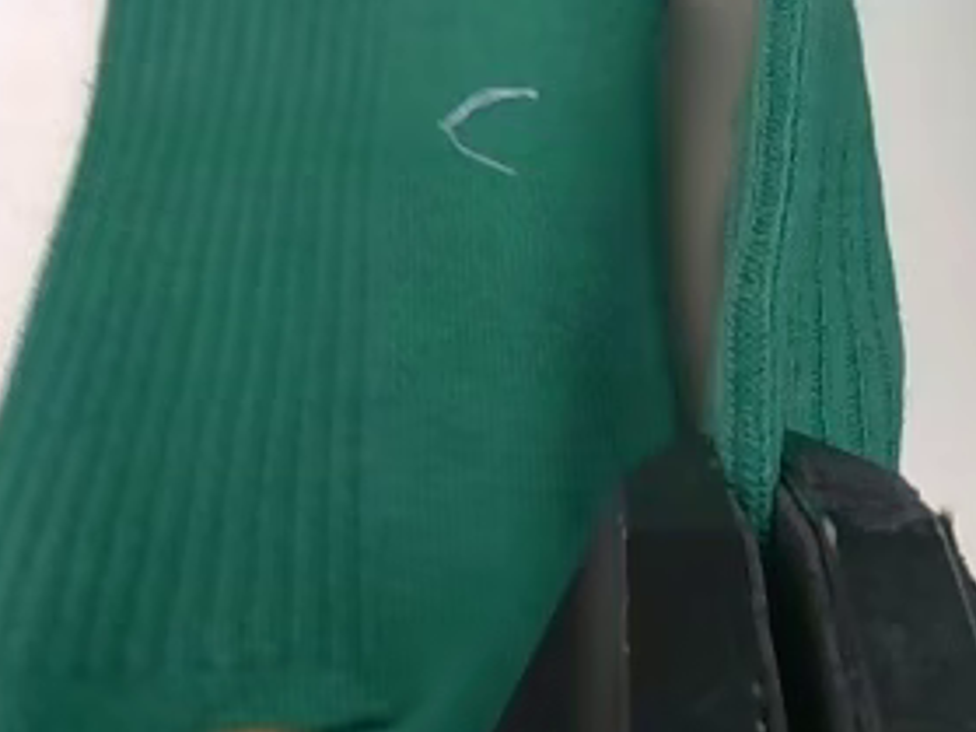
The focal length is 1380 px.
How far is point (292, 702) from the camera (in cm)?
11.9
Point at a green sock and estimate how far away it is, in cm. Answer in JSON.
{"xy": [344, 362], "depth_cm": 14.1}
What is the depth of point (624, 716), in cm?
6.4
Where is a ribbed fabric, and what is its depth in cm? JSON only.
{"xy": [809, 362], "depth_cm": 10.2}
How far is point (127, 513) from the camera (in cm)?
13.1
